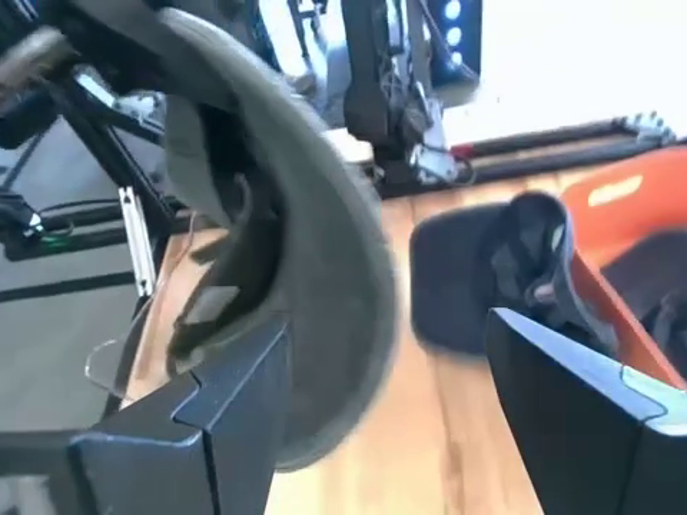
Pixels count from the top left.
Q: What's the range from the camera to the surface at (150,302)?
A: 643 mm or so.
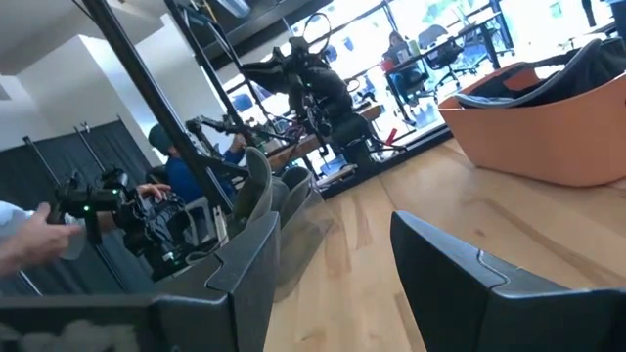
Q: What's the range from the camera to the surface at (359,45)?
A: 4186 mm or so.
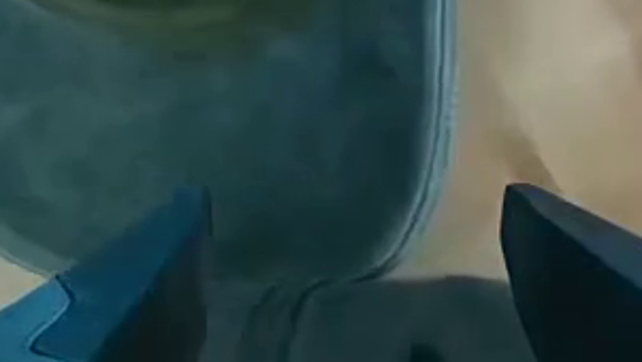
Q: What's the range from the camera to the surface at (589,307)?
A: 83 mm or so.
